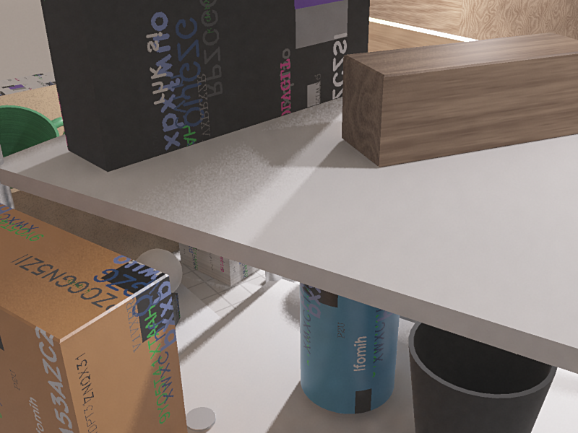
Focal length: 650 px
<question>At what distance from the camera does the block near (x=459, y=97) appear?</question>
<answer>~33.2 cm</answer>
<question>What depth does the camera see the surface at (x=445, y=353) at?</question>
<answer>~43.5 cm</answer>
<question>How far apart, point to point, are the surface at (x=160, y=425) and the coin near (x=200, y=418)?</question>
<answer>~19.1 cm</answer>
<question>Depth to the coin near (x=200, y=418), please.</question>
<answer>~47.5 cm</answer>
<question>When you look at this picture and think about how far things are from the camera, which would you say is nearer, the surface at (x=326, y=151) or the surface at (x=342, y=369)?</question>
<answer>the surface at (x=326, y=151)</answer>
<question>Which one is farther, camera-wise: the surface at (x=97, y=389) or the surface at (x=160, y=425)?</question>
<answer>the surface at (x=160, y=425)</answer>
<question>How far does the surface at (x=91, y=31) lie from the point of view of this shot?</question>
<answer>~30.3 cm</answer>
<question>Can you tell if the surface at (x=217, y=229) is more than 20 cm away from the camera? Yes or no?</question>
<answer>yes</answer>
